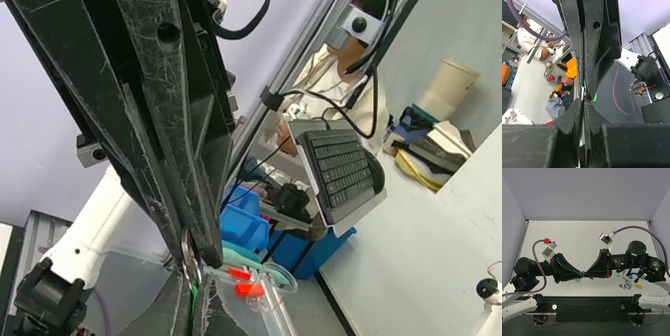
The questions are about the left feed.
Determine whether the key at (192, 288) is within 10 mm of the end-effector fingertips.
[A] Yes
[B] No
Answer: B
